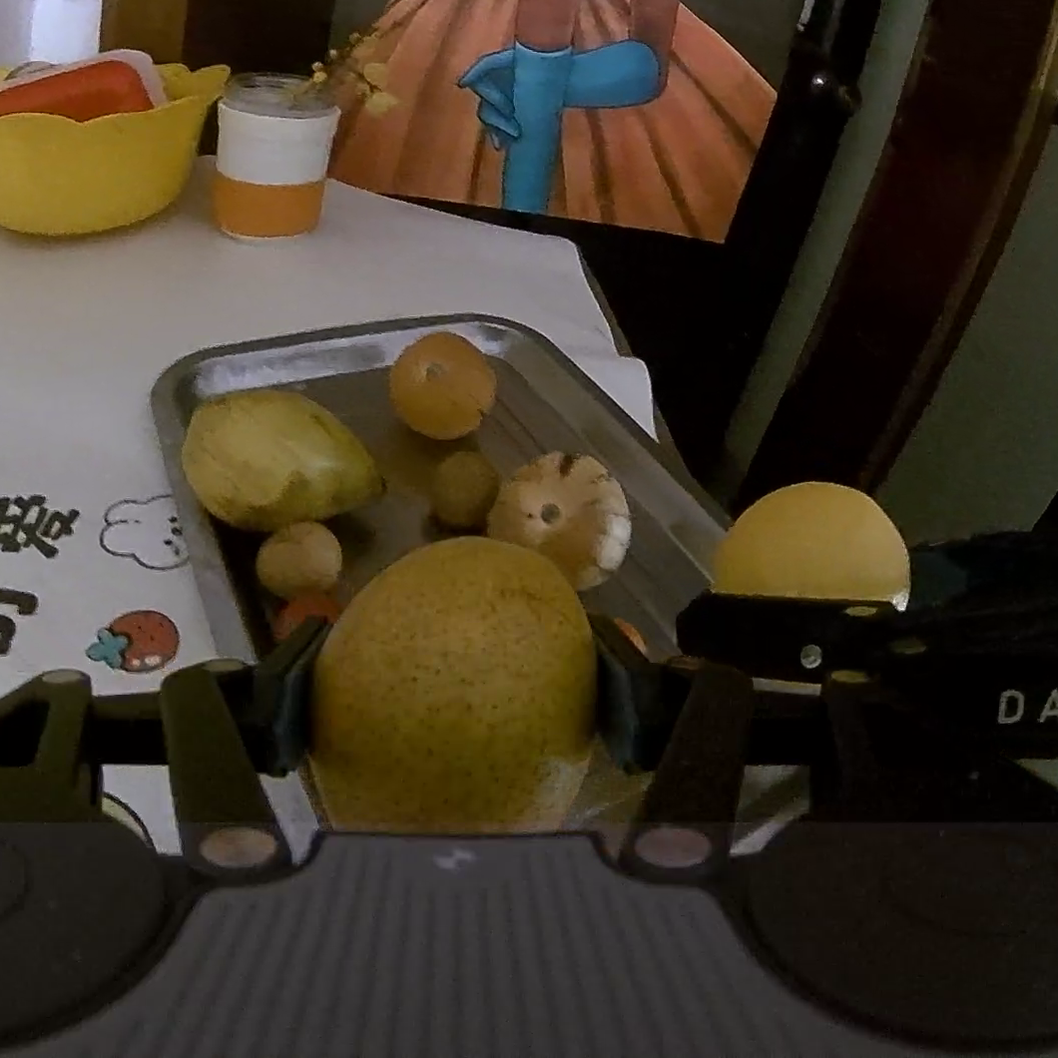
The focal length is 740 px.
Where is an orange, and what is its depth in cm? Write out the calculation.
Pixel: (443, 383)
Edges: (412, 431), (470, 342)
Apparent span = sqrt((470 - 412)**2 + (431 - 342)**2) = 106 px
Actual span ~ 4.6 cm
Depth = focal length * actual span / apparent span = 740 * 4.6 / 106 = 32.1 cm
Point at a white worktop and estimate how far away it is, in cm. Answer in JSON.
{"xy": [0, 320], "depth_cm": 35.2}
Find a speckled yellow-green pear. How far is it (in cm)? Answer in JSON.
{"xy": [454, 672], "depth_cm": 10.7}
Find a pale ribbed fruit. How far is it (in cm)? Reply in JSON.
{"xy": [557, 510], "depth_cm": 25.3}
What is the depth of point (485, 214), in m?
0.91
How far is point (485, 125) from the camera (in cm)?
82.7
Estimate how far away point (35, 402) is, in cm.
30.6
